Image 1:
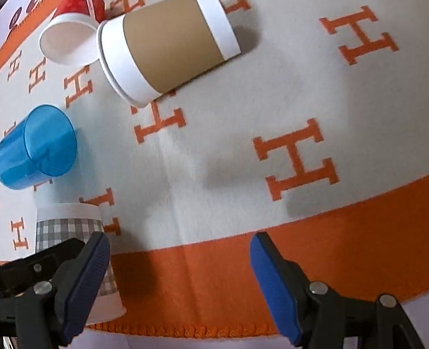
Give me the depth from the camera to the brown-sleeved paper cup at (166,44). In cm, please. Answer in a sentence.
The brown-sleeved paper cup at (166,44) lies at roughly 14.4 cm from the camera.
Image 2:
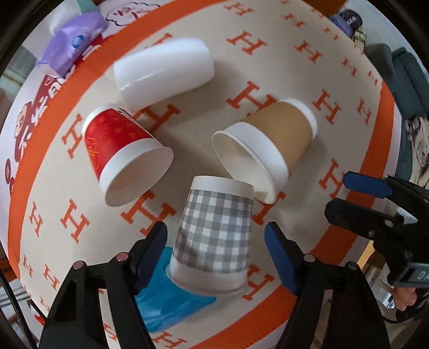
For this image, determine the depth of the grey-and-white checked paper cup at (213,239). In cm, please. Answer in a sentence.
The camera sees the grey-and-white checked paper cup at (213,239) at a depth of 10.8 cm.
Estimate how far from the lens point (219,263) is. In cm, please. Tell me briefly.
Looking through the camera, point (219,263) is about 10.4 cm away.
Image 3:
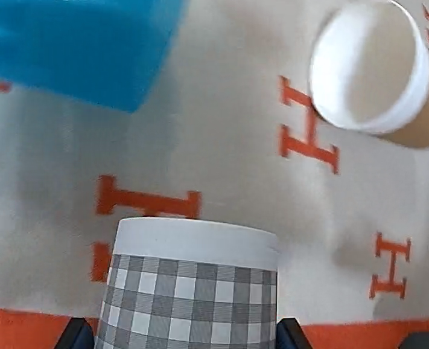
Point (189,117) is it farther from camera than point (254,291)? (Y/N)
Y
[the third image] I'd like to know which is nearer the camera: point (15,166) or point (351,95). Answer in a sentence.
Measured from the camera, the closer of point (15,166) and point (351,95) is point (15,166).
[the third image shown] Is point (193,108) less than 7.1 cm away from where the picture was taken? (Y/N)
N
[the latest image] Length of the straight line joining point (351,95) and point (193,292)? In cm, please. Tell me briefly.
The distance separating point (351,95) and point (193,292) is roughly 14.8 cm.
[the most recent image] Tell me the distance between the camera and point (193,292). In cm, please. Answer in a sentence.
The distance from the camera to point (193,292) comes out to 9.2 cm.
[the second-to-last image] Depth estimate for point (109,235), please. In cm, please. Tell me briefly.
In camera coordinates, point (109,235) has a depth of 16.1 cm.
